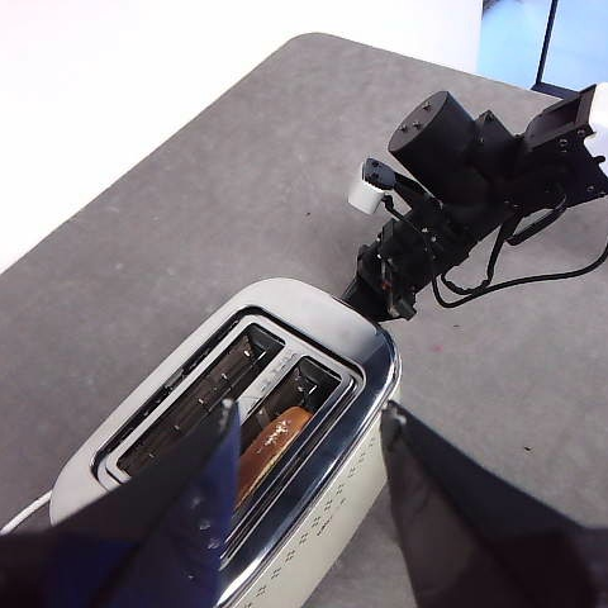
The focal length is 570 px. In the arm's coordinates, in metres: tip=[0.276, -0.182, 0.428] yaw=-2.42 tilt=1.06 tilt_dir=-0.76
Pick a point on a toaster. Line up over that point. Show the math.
Toaster: at (327, 369)
Where the gripper would land: below the picture
Gap right in the picture ~ -0.023 m
Gap up in the picture ~ 0.163 m
Picture right, in the arm's axes = (cos(yaw), sin(yaw)) = (cos(-2.42), sin(-2.42)) = (-0.751, -0.661)
Picture up, in the arm's axes = (-sin(yaw), cos(yaw)) = (0.661, -0.751)
Move = gap right * picture right + gap up * picture up = -0.023 * (-0.751, -0.661) + 0.163 * (0.661, -0.751) = (0.125, -0.107) m
Target = tip + move = (0.276, -0.182) + (0.125, -0.107) = (0.401, -0.289) m
Distance to move = sqrt(0.125**2 + (-0.107)**2) = 0.165 m
Lined up to begin with (within 0.02 m)? 0.165 >= 0.02, so no
